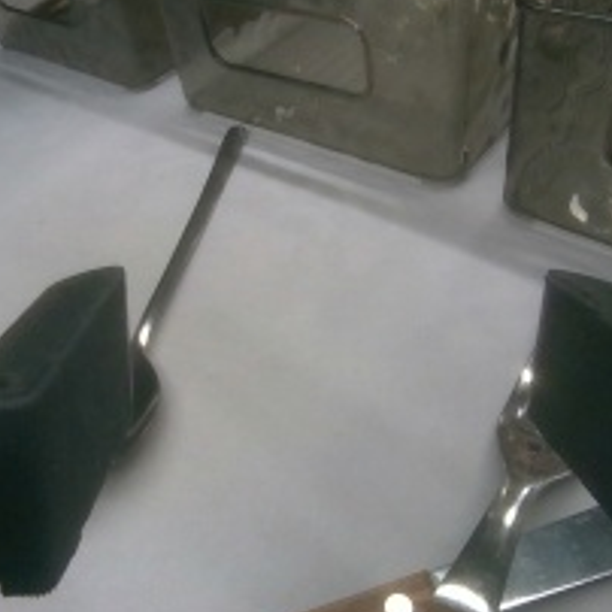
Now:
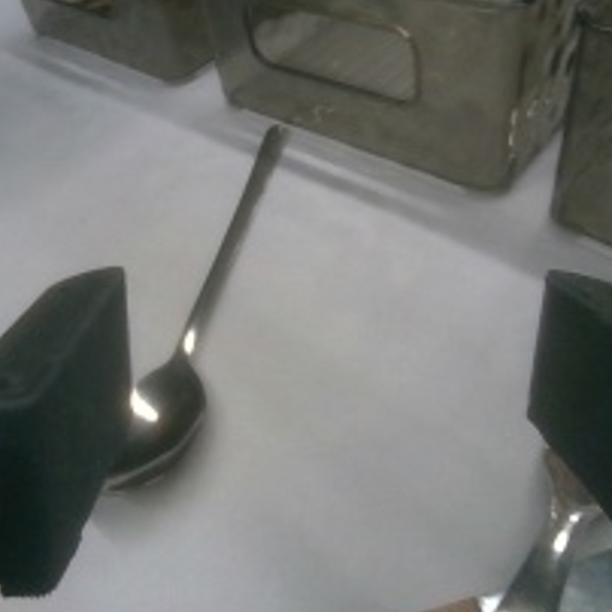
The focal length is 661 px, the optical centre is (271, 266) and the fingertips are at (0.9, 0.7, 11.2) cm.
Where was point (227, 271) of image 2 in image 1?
[184, 266]
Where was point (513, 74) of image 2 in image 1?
[460, 60]
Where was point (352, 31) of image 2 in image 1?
[311, 35]
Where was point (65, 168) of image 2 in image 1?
[26, 173]
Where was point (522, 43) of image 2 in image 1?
[467, 30]
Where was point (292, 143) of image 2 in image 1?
[251, 142]
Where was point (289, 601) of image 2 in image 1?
[240, 584]
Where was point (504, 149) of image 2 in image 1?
[458, 140]
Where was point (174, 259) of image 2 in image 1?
[132, 257]
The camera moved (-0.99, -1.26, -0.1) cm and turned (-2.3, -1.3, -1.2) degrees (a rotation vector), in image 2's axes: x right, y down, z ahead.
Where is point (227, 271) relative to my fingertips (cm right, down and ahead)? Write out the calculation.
Match in image 1: (184, 266)
Lens distortion: small
Corrected for the turn = (184, 266) rotated by (2.3, 1.3, 1.2) degrees = (199, 238)
Disparity in y = 238 - 271 = -33 px
Pixels from centre = 238 - 266 = -28 px
Depth = (focal length * move down - pixels from centre * move ahead) / disparity = (661 * (-1.26) - (-28) * (-0.1)) / (-33) = (-832.86 - 2.8) / (-33) = -835.66 / (-33) = 25.3 cm
Right of the camera = (x - centre x) * depth / focal length = (227 - 271) * 25.3 / 661 = -1.7 cm
Down from the camera = (y - centre y) * depth / focal length = (271 - 266) * 25.3 / 661 = 0.2 cm
From the fingertips = (right, down, depth) - fingertips = (-1.7, 0.2, 25.3) - (0.9, 0.7, 11.2) = (-2.6, -0.5, 14.1) cm
Between the fingers? no
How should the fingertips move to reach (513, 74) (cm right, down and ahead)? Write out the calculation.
Match in image 1: (460, 60)
Lens distortion: small
Corrected for the turn = (460, 60) rotated by (2.3, 1.3, 1.2) degrees = (484, 33)
Disparity in y = 33 - 74 = -41 px
Pixels from centre = 33 - 266 = -233 px
Depth = (focal length * move down - pixels from centre * move ahead) / disparity = (661 * (-1.26) - (-233) * (-0.1)) / (-41) = (-832.86 - 23.3) / (-41) = -856.16 / (-41) = 20.9 cm
Right of the camera = (x - centre x) * depth / focal length = (513 - 271) * 20.9 / 661 = 7.7 cm
Down from the camera = (y - centre y) * depth / focal length = (74 - 266) * 20.9 / 661 = -6.1 cm
From the fingertips = (right, down, depth) - fingertips = (7.7, -6.1, 20.9) - (0.9, 0.7, 11.2) = (6.8, -6.8, 9.7) cm
Between the fingers? no
